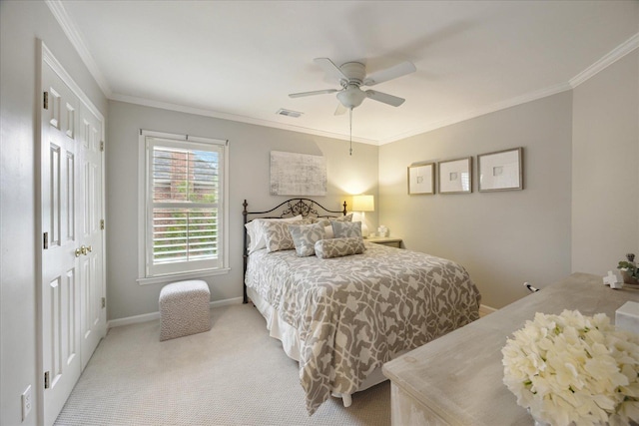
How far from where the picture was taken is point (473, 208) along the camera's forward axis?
3.42 meters

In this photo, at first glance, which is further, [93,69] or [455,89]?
[455,89]

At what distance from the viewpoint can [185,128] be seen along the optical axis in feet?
10.8

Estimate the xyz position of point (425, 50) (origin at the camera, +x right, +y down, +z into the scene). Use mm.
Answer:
(877, -1342, 2084)

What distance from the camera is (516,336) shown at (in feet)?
2.13

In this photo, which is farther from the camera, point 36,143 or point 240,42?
point 240,42

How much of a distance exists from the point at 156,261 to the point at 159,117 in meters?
1.80

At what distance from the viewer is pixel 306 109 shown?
11.0ft

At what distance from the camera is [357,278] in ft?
6.42

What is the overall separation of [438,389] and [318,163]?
12.4ft

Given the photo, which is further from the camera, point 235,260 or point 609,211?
point 235,260

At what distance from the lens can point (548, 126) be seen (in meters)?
2.74

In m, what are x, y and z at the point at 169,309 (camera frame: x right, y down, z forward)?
(-1.56, 1.01, 2.63)

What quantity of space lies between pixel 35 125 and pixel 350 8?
1.99 meters

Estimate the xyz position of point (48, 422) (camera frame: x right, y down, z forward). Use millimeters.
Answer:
(-1621, 1254, 1512)

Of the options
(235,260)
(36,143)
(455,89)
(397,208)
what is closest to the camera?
(36,143)

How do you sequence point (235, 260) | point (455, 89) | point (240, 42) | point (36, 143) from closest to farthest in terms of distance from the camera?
point (36, 143) → point (240, 42) → point (455, 89) → point (235, 260)

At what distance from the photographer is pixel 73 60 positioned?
194 centimetres

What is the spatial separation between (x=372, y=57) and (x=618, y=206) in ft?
7.93

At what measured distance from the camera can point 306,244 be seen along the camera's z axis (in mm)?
2912

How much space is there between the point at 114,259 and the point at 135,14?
2.51 meters

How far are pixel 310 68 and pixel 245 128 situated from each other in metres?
1.64

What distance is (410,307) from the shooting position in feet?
6.54
